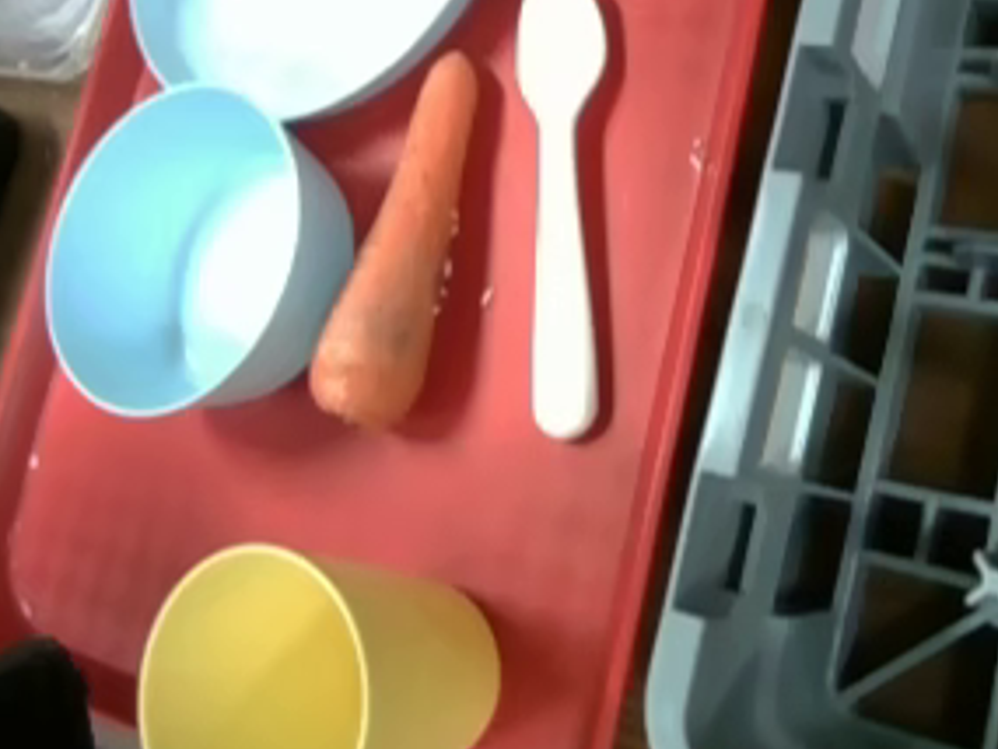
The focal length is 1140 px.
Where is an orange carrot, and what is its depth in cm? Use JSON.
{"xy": [372, 355], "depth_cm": 36.2}
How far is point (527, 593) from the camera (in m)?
0.355
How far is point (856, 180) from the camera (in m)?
0.278
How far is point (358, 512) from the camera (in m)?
0.389
